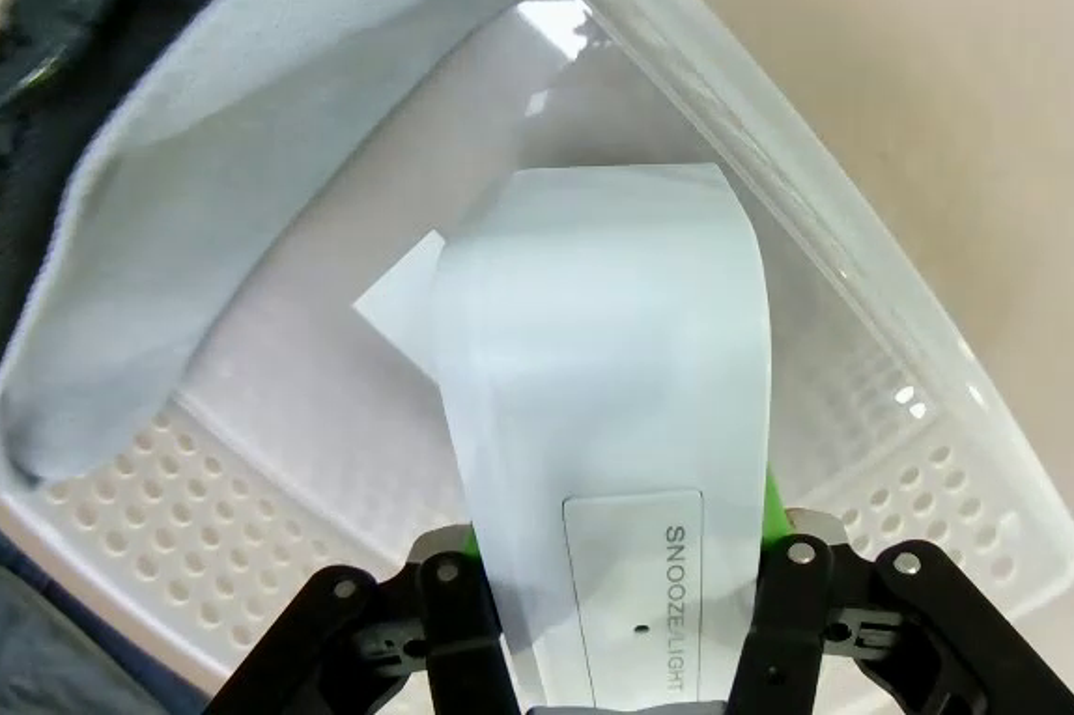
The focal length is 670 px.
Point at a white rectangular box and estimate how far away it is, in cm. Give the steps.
Location: (594, 359)
Opposite edges: (452, 442), (768, 433)
Size in pixels = sqrt((768 - 452)**2 + (442 - 433)**2) = 316 px
Real size ~ 4.5 cm
Distance = focal length * real size / size in pixels = 670 * 4.5 / 316 = 9.5 cm
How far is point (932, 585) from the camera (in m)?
0.089
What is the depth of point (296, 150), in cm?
14.1
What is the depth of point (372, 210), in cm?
17.3
